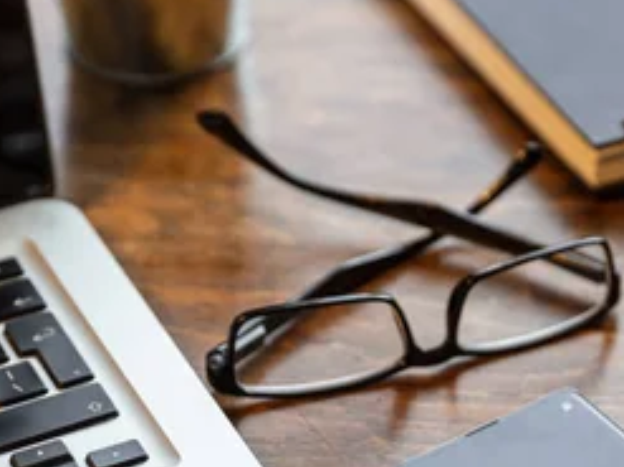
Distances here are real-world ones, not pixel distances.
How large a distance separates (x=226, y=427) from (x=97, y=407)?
6 cm

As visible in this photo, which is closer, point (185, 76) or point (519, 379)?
point (519, 379)

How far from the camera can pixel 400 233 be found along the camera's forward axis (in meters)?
1.00

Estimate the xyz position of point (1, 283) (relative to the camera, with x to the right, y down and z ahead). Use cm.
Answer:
(-14, 2, 90)

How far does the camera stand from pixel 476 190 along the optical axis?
3.34 ft

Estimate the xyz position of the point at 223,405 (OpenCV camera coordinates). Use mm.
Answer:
(-41, 80, 890)

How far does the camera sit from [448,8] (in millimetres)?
1112

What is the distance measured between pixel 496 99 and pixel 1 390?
372mm

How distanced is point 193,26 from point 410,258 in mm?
201

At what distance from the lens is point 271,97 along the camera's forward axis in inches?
43.0

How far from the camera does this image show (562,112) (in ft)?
3.30

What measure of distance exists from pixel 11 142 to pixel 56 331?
0.38ft

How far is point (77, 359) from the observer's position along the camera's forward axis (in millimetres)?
858

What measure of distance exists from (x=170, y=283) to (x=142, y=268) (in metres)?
0.02

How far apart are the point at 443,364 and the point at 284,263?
11 cm

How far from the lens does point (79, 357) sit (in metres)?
0.86

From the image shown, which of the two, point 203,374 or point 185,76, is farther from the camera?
point 185,76

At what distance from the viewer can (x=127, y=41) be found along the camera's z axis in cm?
108

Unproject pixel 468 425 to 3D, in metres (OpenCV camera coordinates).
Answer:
(0.07, 0.09, 0.88)

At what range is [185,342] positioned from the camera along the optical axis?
92 centimetres
